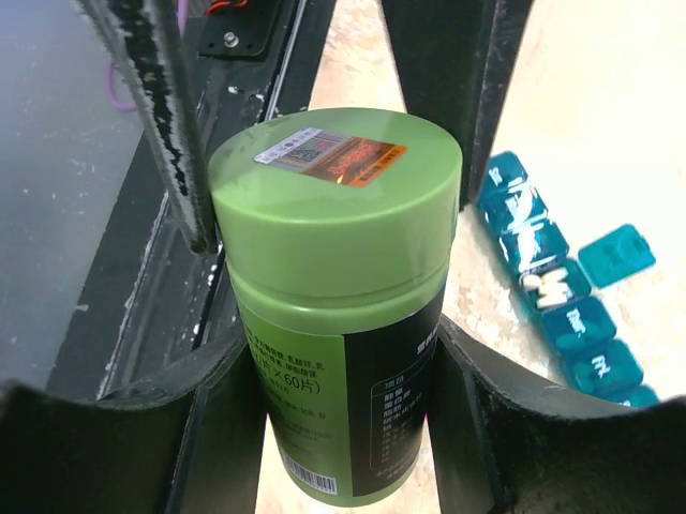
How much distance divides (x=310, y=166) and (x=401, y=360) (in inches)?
1.75

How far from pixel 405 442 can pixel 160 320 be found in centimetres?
26.9

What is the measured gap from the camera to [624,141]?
312 millimetres

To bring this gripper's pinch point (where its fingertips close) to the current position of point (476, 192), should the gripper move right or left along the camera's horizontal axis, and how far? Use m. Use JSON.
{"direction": "right", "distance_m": 0.029}

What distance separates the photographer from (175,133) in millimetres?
65

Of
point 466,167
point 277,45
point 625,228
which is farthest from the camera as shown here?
point 277,45

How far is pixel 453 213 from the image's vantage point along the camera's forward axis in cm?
7.8

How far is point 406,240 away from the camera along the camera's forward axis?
2.73 inches

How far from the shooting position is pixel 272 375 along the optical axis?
0.096m

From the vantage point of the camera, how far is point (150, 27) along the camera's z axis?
56 millimetres

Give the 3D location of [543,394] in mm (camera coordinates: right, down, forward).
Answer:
(33, 22, 72)

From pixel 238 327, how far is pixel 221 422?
3.6 cm

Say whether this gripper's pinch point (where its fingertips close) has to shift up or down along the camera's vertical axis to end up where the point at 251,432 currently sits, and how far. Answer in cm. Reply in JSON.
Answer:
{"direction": "down", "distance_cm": 2.6}

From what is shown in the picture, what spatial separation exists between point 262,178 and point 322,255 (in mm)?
19

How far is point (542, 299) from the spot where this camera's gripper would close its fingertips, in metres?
0.180

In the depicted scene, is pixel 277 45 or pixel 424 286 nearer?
pixel 424 286

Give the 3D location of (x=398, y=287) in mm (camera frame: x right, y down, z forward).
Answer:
(8, 4, 75)

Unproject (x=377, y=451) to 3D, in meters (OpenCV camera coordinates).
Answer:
(0.007, 0.049, 0.109)

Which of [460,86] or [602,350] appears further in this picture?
[602,350]

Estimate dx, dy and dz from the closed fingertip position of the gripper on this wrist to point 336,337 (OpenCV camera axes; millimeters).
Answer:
(-2, -4, -70)

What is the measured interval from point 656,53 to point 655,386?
257mm

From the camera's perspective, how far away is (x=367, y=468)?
113mm

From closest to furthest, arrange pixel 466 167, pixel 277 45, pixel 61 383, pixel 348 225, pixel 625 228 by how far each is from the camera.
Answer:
pixel 348 225
pixel 466 167
pixel 625 228
pixel 61 383
pixel 277 45

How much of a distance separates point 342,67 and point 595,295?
10.98 inches

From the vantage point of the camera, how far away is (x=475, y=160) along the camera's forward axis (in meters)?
0.088

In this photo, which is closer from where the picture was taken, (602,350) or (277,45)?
(602,350)

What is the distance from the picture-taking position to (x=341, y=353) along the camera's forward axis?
0.083 metres
